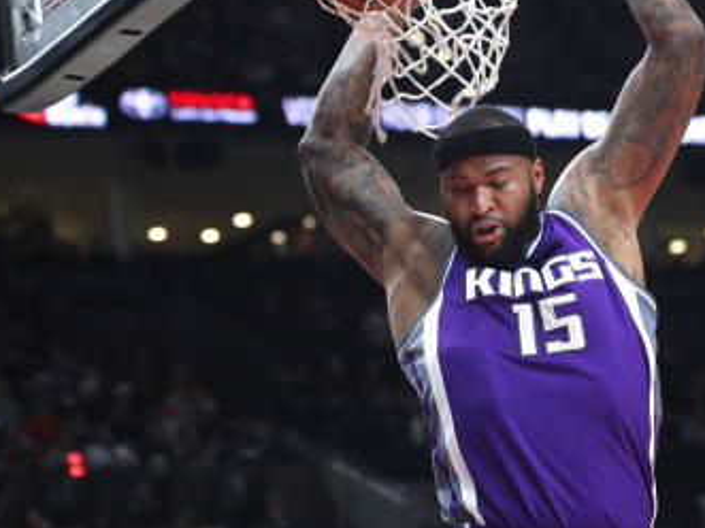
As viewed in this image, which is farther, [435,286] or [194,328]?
[194,328]

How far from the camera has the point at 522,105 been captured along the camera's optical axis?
1836 inches

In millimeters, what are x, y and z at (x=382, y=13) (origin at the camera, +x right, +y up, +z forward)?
(71, 598, 9223)

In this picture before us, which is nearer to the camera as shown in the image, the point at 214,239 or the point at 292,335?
the point at 292,335

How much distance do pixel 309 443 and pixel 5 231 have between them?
9.78 metres

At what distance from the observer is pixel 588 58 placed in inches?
2066

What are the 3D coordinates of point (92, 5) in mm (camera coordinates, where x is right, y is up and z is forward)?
(-603, 601, 8984)

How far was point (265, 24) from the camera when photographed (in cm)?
4893

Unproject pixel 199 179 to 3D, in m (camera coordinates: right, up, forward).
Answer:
(-2.09, 1.15, 52.81)

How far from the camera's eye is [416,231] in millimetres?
8142

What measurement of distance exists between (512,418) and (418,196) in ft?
141

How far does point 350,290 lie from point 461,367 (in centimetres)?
3920

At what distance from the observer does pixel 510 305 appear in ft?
25.2

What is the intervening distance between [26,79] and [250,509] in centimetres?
2498

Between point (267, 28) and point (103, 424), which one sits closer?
point (103, 424)

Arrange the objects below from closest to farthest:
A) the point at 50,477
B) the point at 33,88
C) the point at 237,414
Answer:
1. the point at 33,88
2. the point at 50,477
3. the point at 237,414

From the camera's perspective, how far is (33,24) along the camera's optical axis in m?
9.56

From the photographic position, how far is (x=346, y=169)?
27.6ft

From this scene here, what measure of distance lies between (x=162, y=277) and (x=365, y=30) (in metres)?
37.2

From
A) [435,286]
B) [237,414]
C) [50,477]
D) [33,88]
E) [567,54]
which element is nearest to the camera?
[435,286]

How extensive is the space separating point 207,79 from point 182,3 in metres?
37.4

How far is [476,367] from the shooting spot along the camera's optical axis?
7.54 meters

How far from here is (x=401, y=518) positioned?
35.8 metres
